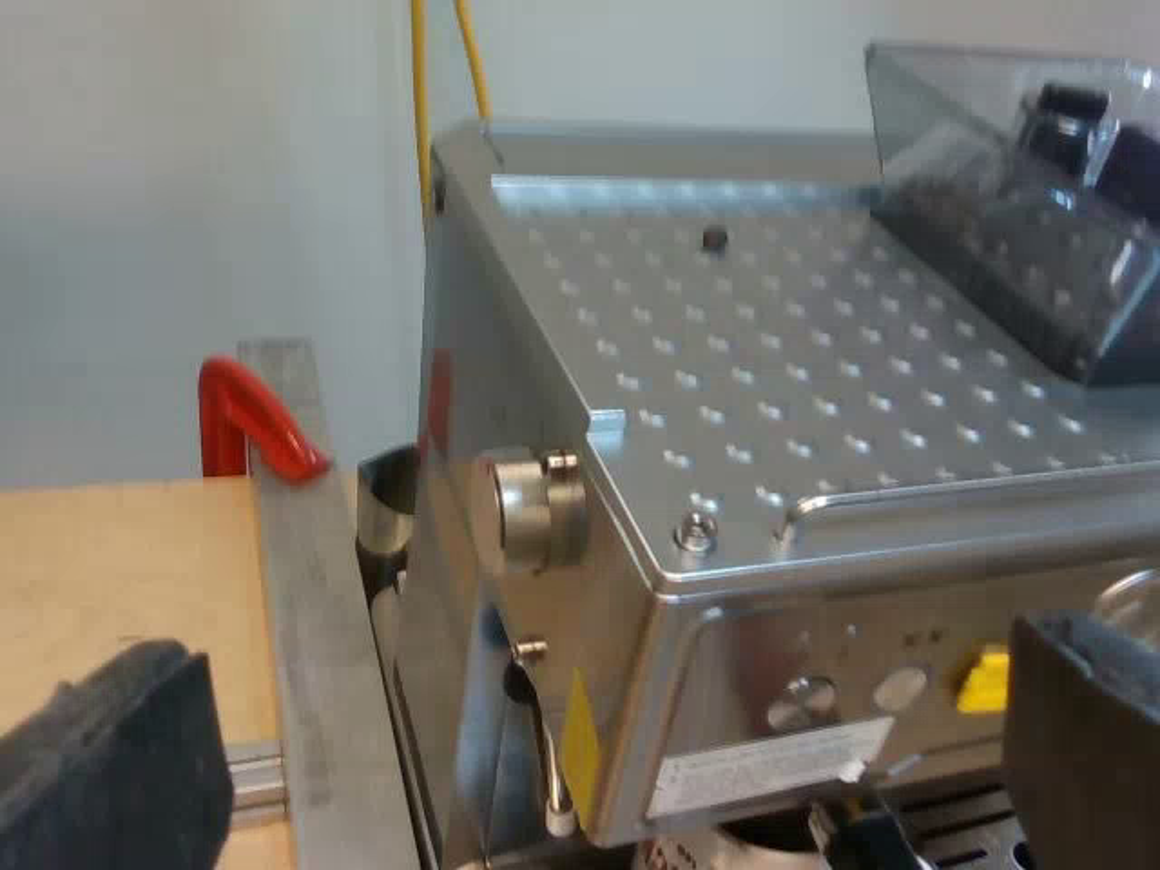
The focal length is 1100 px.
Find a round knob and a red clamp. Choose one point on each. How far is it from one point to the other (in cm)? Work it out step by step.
Round knob: pixel (530, 521), depth ≈ 30.1 cm
Red clamp: pixel (240, 406), depth ≈ 68.0 cm
Gap across the image ≈ 20.7 cm
Depth gap = 68.0 - 30.1 = 37.9 cm
Total distance = √(gap across the image² + depth gap²) = √(20.7² + 37.9²) = 43.2 cm
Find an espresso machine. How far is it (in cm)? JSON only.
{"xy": [754, 481], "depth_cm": 27.3}
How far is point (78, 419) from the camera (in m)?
1.130
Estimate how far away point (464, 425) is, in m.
0.397
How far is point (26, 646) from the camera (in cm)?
58.9
